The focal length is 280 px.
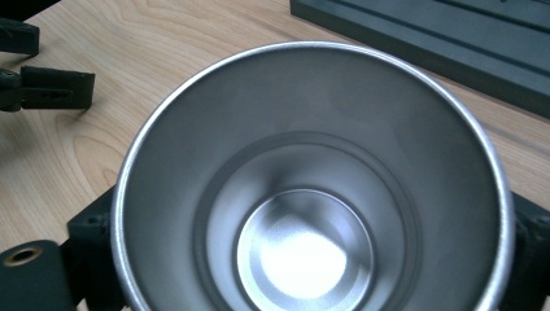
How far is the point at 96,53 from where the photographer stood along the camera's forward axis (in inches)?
8.95

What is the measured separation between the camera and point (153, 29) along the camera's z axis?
23.4 cm

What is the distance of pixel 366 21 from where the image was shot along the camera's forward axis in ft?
0.61

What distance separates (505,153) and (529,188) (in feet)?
0.07

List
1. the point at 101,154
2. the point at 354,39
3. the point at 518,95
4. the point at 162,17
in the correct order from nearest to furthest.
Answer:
the point at 518,95
the point at 101,154
the point at 354,39
the point at 162,17

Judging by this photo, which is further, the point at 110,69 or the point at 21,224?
the point at 110,69

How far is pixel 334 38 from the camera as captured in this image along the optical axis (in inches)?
7.96

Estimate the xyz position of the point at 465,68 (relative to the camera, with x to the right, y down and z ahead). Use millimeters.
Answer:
(109, -50, 160)

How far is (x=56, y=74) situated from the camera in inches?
6.56

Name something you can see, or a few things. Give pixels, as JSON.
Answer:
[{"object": "empty stainless steel cup", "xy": [311, 188]}]

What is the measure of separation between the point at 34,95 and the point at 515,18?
278 mm

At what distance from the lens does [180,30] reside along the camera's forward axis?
0.751 feet

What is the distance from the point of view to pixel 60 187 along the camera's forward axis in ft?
0.54

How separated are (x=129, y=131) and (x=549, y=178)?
230 mm

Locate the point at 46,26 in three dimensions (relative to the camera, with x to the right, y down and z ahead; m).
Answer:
(-0.211, -0.119, 0.258)

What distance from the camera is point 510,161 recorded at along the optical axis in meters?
0.14

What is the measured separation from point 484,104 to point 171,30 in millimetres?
228

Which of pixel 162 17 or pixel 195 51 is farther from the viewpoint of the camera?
pixel 162 17
